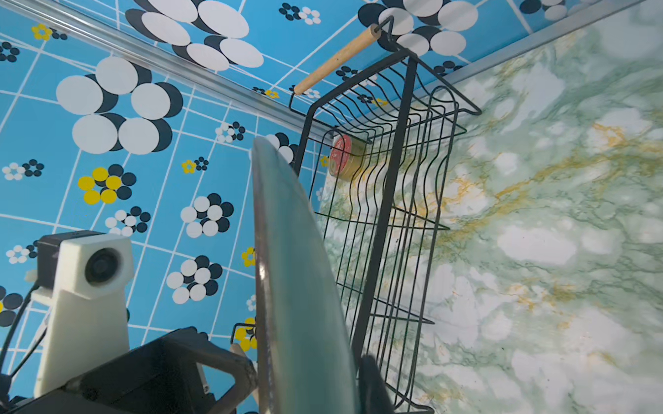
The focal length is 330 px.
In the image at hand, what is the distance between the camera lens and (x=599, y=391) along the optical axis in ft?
0.977

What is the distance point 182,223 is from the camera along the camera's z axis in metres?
0.774

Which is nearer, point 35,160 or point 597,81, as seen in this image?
point 597,81

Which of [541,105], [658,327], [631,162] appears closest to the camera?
[658,327]

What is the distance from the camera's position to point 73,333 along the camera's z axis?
0.654 feet

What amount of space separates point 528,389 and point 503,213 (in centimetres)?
18.0

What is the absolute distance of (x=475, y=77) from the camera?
501mm

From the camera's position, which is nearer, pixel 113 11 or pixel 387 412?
pixel 387 412

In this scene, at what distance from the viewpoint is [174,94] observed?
2.507 feet

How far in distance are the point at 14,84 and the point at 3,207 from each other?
0.221 m

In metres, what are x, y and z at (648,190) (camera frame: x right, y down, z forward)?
(0.286, -0.014, 0.295)

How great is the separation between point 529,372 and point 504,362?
0.087 ft

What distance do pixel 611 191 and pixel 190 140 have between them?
776mm

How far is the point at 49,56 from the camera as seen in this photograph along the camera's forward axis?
65.1cm

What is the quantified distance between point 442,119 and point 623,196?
0.912 feet

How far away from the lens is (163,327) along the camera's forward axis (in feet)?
2.476

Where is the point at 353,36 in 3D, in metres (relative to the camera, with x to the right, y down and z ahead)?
(0.039, -0.278, 0.555)

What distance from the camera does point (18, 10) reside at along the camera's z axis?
2.043 ft

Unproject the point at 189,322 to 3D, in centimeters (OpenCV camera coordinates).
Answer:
(-32.7, 24.9, 78.2)

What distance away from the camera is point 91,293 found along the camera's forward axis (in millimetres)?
198

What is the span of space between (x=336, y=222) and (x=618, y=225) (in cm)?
52.1

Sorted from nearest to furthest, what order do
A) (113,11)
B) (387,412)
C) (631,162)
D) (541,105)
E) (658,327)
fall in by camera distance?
(387,412) < (658,327) < (631,162) < (541,105) < (113,11)
